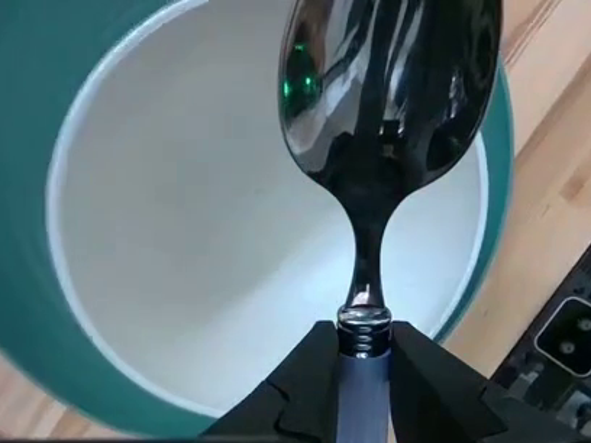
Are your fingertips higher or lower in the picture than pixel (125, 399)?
higher
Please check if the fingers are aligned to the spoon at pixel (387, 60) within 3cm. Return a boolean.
false
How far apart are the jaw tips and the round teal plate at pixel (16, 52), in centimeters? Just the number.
16.8
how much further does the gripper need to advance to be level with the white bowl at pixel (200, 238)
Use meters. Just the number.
0.117
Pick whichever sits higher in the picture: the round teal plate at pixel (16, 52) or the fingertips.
the round teal plate at pixel (16, 52)
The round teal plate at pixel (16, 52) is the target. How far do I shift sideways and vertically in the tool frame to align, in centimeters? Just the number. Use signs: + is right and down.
[-12.4, -7.0]
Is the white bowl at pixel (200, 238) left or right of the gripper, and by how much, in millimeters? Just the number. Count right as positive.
-71
